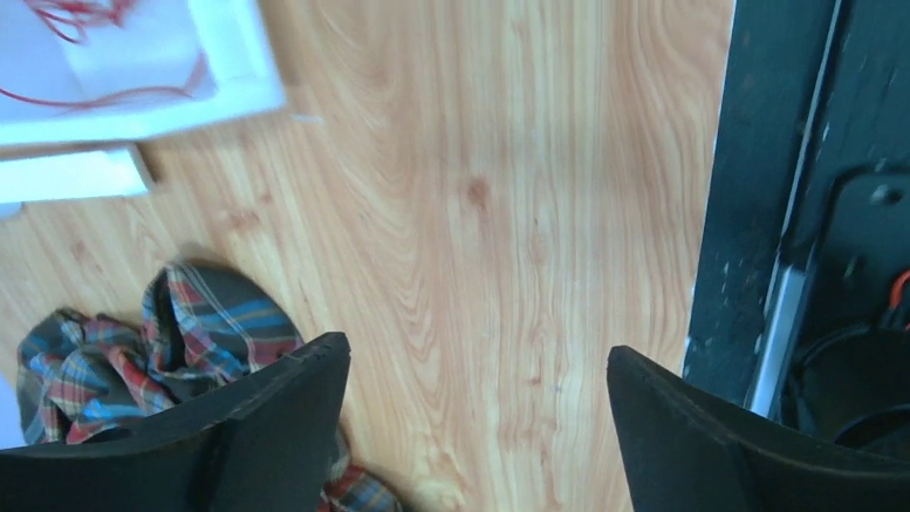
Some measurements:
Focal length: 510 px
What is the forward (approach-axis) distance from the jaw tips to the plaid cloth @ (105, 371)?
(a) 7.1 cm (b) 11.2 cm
(b) 11.2 cm

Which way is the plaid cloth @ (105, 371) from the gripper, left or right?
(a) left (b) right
(a) left

